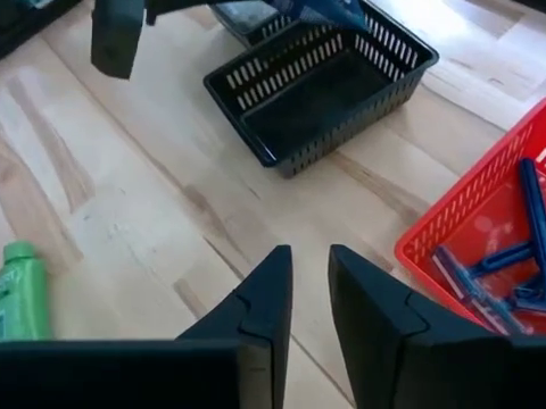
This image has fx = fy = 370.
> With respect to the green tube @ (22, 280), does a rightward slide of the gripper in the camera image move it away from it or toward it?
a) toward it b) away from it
b) away from it
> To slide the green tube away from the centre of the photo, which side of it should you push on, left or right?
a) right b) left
a) right
